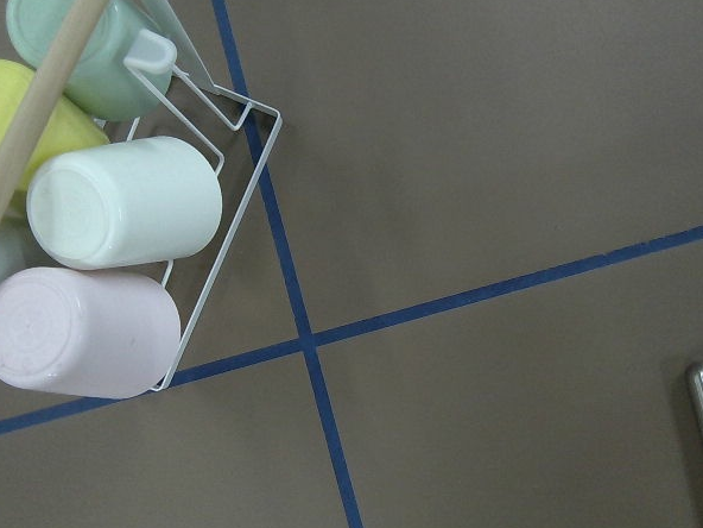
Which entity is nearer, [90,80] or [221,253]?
[90,80]

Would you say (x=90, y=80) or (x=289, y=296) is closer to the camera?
(x=90, y=80)

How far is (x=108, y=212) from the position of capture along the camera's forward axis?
26.6 cm

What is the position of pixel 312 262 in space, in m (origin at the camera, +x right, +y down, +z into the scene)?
(-0.030, -0.001, 0.423)

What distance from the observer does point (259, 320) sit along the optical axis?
1.374 ft

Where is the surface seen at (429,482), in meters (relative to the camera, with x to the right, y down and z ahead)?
(0.057, 0.160, 0.404)

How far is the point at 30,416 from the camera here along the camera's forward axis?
1.351ft

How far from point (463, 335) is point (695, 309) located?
0.574 ft

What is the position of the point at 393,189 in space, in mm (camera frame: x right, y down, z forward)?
(33, -57, 429)

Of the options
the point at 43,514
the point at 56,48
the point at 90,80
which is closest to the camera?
the point at 56,48

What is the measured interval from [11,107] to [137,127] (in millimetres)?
167

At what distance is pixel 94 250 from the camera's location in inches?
10.63

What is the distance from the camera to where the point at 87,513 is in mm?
404

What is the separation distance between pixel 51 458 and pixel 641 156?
0.504 metres

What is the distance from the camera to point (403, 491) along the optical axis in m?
0.403

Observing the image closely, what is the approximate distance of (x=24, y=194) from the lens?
28.9 cm

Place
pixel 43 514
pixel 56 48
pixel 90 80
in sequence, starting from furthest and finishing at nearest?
pixel 43 514 > pixel 90 80 > pixel 56 48

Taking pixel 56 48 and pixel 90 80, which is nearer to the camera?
pixel 56 48

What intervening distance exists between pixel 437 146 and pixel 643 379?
0.764 ft

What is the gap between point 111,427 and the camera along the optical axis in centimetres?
41.0

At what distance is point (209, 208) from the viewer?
0.327m

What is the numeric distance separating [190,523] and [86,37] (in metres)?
0.329

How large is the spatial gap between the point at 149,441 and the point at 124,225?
8.22 inches
